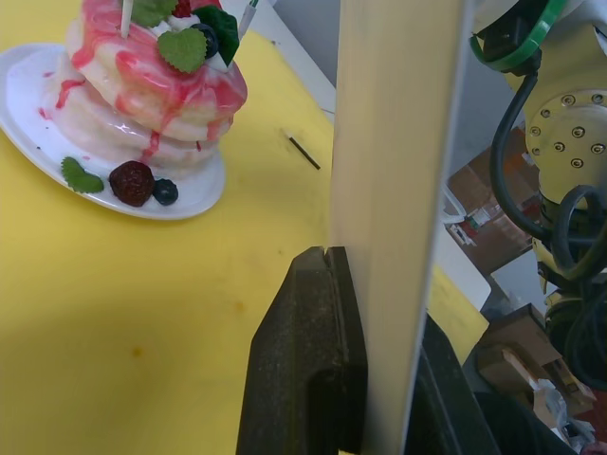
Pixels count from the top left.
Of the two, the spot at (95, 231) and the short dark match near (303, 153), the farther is the short dark match near (303, 153).
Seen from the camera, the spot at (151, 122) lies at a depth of 16.7cm.
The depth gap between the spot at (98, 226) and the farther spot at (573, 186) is 4.4cm.
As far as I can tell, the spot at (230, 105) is 18.8cm from the camera.
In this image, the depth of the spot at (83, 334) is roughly 13.3cm.
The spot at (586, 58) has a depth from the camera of 18.6cm.
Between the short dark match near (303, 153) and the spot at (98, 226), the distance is 23.7cm.
